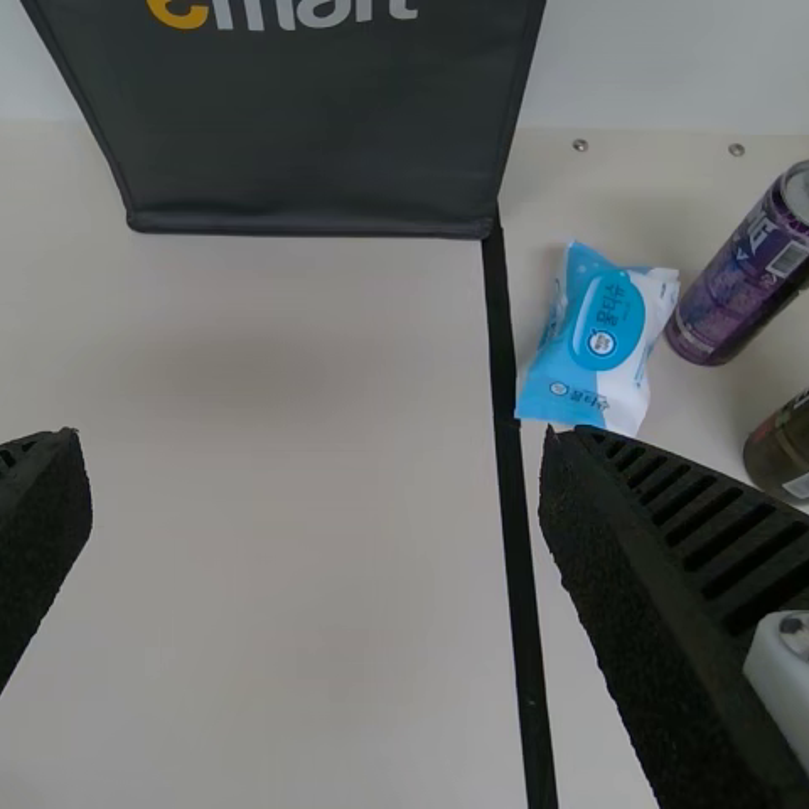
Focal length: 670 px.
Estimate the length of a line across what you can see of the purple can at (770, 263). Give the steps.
True size: about 5.5 cm
Endpoints: (738, 228), (798, 294)
Size in the image = sqrt((798 - 738)^2 + (294 - 228)^2) = 89 px
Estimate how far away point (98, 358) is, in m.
0.492
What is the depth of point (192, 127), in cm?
45.1
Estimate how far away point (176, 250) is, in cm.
53.4
